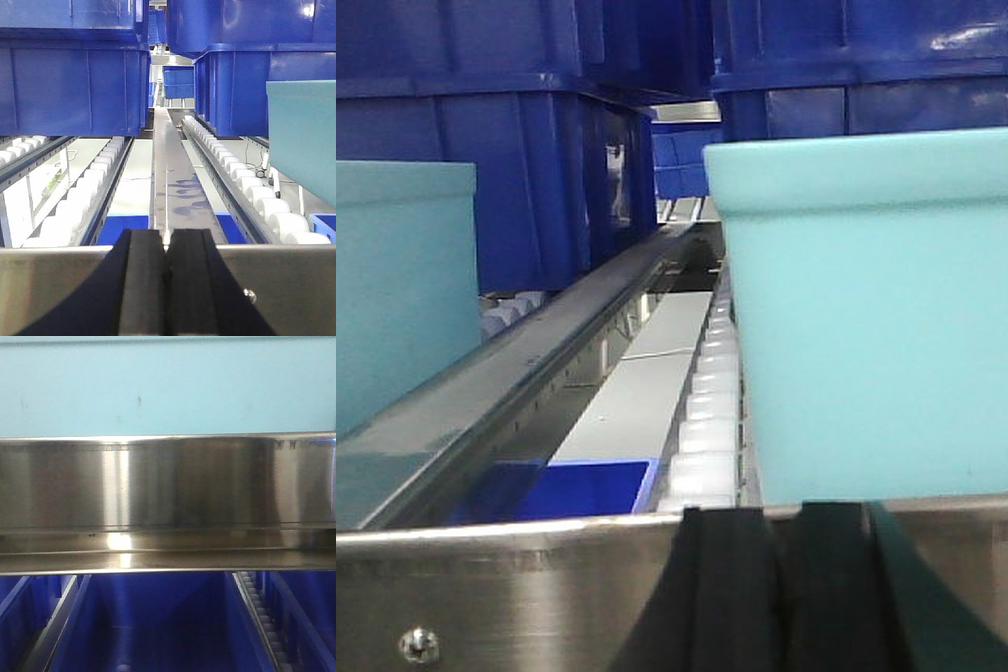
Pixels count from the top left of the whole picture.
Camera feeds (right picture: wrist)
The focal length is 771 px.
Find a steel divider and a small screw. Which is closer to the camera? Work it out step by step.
Steel divider: pixel (514, 392), depth ≈ 34.4 cm
Small screw: pixel (420, 643), depth ≈ 19.5 cm
Compare the depths: 19.5 < 34.4
Closer: small screw
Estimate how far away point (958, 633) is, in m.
0.084
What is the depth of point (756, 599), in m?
0.090
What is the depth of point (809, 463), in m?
0.240
